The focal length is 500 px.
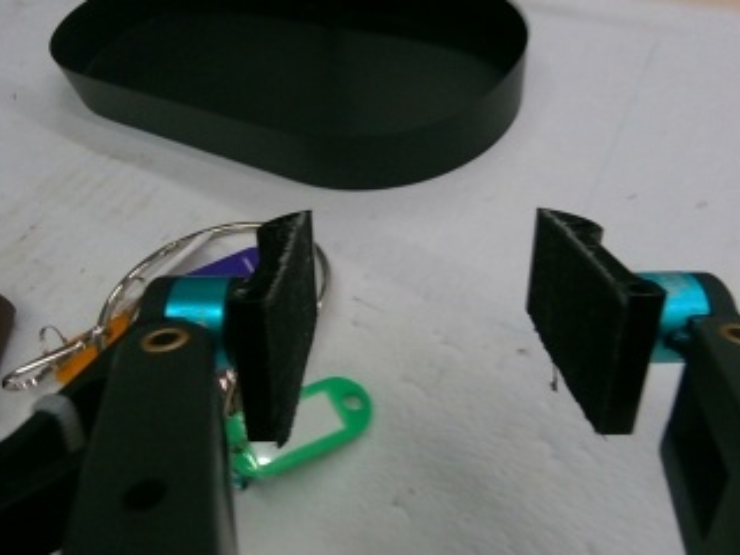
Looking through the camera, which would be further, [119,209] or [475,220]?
[119,209]

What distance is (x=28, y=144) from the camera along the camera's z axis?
0.963 ft

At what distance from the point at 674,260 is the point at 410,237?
100mm

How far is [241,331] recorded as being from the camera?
7.8cm

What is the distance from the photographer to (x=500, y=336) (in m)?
0.17

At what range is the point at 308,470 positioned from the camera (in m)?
0.15

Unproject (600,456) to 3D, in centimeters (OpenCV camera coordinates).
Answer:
(6.7, 5.2, 14.5)

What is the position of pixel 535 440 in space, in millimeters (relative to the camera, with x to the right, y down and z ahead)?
(50, 49, 150)

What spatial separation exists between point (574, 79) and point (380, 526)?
23.4 cm

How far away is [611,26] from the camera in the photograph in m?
0.29

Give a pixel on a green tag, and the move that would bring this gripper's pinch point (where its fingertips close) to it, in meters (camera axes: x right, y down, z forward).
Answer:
(315, 435), offset (-0.029, 0.043, 0.045)

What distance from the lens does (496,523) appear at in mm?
138

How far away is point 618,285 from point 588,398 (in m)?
0.02

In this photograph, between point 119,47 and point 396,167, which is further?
point 119,47

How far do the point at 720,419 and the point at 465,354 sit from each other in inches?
4.31

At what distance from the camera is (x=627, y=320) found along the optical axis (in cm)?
7.4

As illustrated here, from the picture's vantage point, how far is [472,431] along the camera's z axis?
0.15 metres
